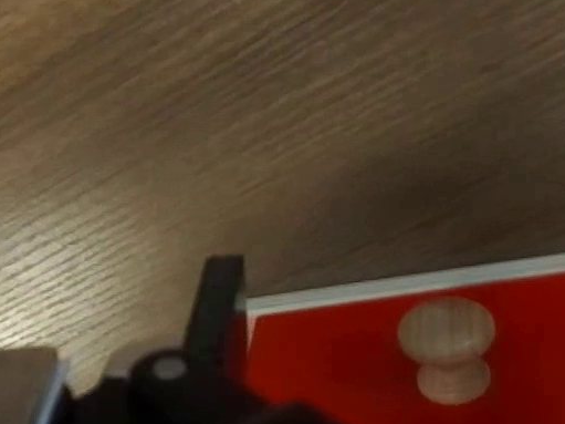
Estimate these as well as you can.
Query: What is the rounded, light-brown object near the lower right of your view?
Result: A wooden knob
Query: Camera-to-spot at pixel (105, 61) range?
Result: about 9.1 inches
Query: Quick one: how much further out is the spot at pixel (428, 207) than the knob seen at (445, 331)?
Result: about 1.8 inches
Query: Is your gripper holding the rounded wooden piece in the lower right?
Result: No, the gripper is not holding the rounded wooden piece.
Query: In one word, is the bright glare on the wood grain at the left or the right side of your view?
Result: Left
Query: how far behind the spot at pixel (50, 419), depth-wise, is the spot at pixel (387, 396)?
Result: about 3.8 inches
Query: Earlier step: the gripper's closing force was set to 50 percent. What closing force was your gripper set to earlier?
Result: 50 percent
